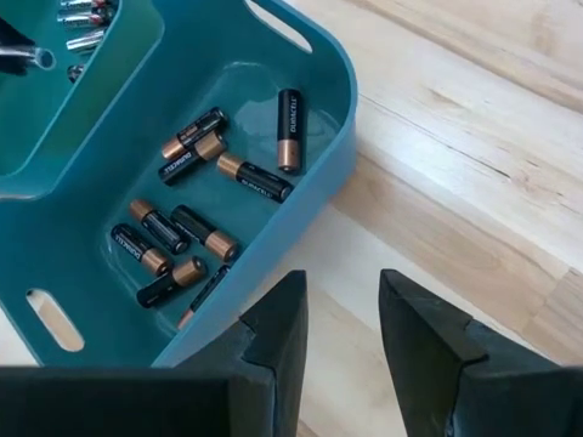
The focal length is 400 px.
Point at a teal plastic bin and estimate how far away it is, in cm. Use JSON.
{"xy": [222, 62], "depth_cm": 26.4}
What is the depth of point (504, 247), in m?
0.205
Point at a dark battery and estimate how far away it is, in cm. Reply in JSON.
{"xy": [237, 169], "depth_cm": 24.3}
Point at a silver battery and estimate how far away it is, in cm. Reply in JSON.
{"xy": [83, 44], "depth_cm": 30.5}
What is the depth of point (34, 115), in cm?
32.5
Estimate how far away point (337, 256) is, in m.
0.233
